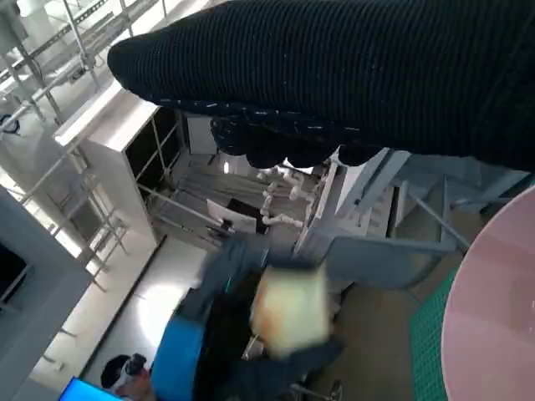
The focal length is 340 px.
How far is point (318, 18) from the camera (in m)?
0.070
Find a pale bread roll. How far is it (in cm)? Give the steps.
Position in the image: (290, 309)
Edges: (289, 269), (291, 351)
Size in the image = sqrt((291 - 289)^2 + (351 - 269)^2) = 82 px
True size: about 4.5 cm
Depth = focal length * true size / size in the image = 340 * 4.5 / 82 = 18.7 cm
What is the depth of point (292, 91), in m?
0.074
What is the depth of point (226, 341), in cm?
19.6
